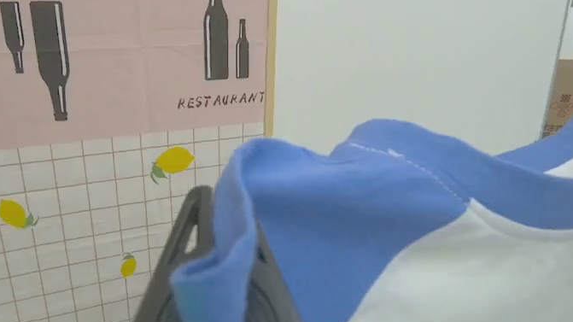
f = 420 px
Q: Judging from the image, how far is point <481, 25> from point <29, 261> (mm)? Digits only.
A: 1328
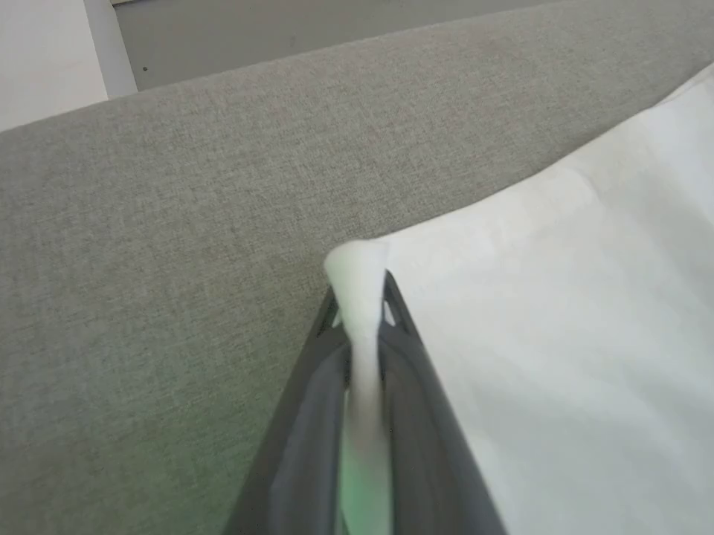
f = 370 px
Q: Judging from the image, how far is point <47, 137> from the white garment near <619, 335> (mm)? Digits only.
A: 210
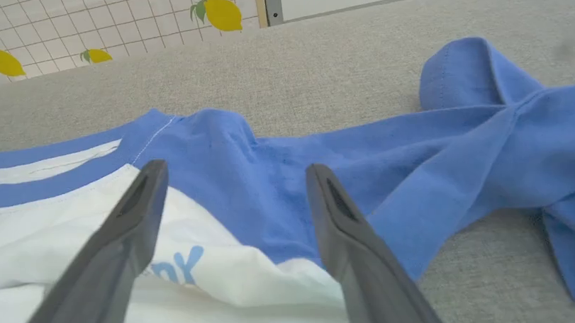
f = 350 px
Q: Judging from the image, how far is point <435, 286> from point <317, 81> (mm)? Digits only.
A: 154
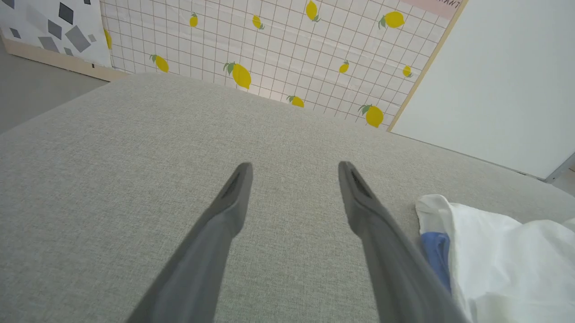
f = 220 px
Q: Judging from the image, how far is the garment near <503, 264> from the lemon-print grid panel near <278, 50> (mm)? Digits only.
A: 849
